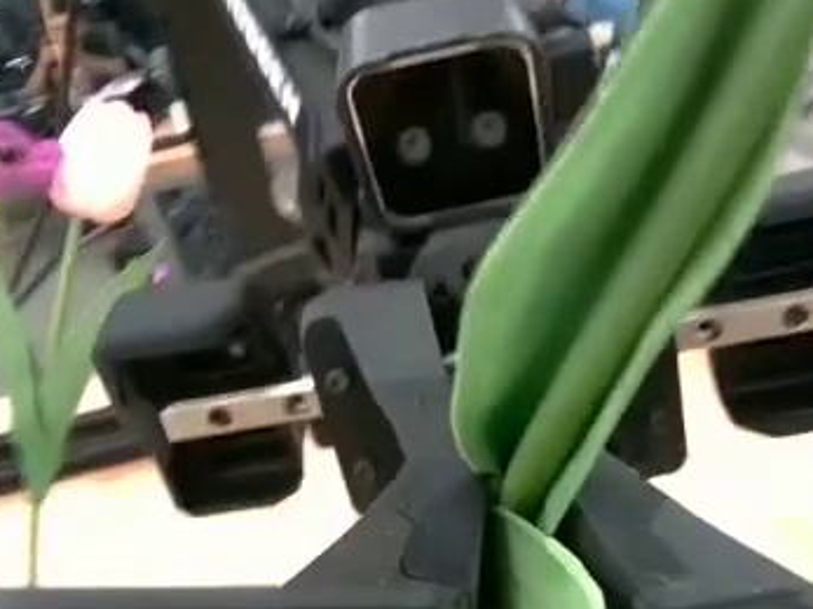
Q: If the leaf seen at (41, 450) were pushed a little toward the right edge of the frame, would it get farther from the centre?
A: no
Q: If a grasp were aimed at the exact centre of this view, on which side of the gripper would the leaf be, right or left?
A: left
